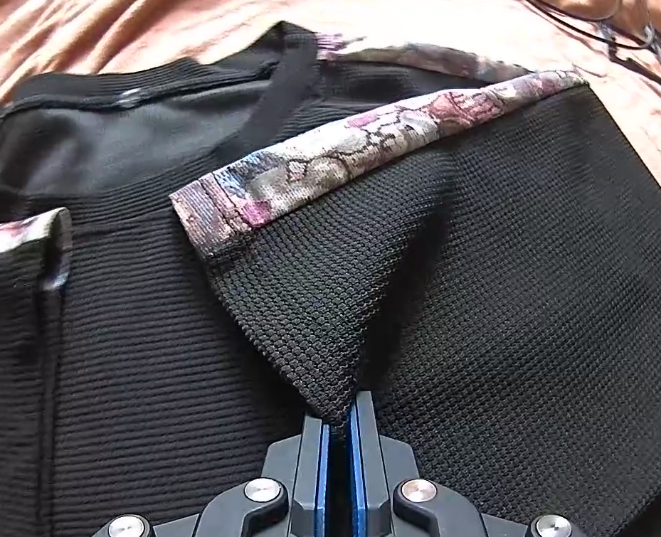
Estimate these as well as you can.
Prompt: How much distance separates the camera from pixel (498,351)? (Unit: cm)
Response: 13.9 centimeters

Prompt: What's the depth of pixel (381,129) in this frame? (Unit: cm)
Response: 17.5 centimeters

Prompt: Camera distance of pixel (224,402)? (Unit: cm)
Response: 12.4 centimeters

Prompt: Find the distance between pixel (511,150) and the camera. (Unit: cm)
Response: 18.9 centimeters

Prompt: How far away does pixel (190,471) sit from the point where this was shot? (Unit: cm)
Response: 11.3 centimeters

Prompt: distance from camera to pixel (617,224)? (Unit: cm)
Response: 17.4 centimeters

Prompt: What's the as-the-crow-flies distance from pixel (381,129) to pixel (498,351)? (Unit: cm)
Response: 9.9 centimeters

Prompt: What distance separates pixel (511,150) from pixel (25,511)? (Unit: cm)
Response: 24.1 centimeters

